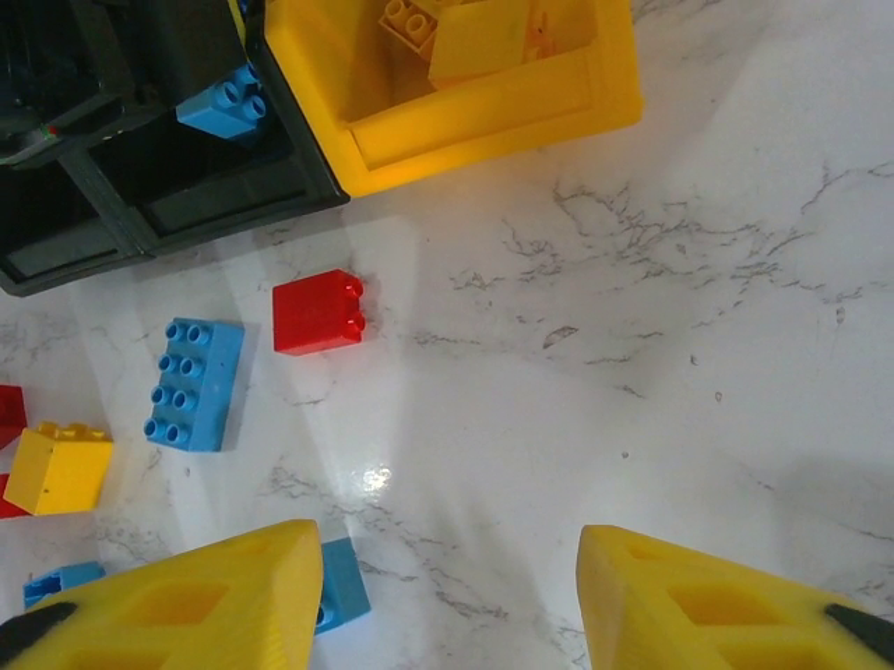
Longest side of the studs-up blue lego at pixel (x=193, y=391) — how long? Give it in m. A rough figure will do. Maybe 0.06 m.
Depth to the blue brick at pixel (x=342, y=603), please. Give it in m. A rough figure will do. Its depth is about 0.21 m.
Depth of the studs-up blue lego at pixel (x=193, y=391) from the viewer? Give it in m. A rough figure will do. The depth is 0.26 m.
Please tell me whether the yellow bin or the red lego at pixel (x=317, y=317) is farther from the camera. The more distant is the red lego.
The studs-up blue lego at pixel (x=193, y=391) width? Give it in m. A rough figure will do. About 0.03 m across.
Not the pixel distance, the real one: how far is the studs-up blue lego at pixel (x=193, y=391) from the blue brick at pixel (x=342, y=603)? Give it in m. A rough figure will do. I get 0.12 m.
